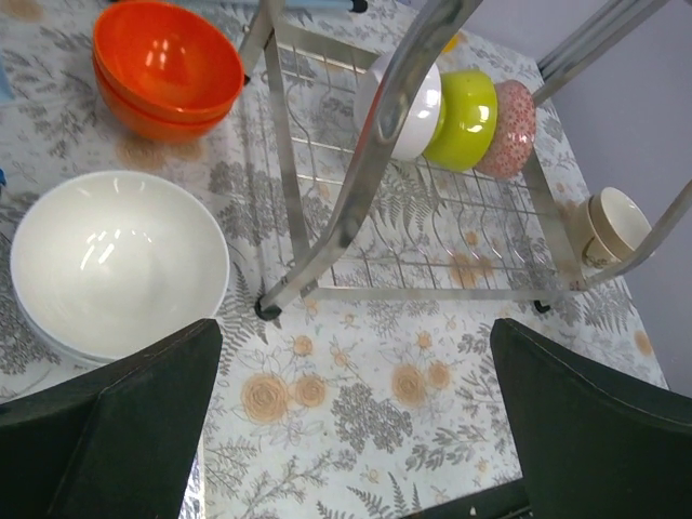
Operator: Operator question: is the patterned bowl at <507, 154> to the gripper's left in this view? Yes or no?
Robot: No
Operator: Is the gripper to the left of the yellow-green bowl at <456, 148> in the image? Yes or no?
Robot: Yes
Operator: fingertips to the patterned bowl at <507, 154>, forward component along the tool axis only? Use m.
Robot: 0.348 meters
Operator: distance left right from fingers to the white bowl at <119, 254>? Use m.
Robot: 0.166 meters left
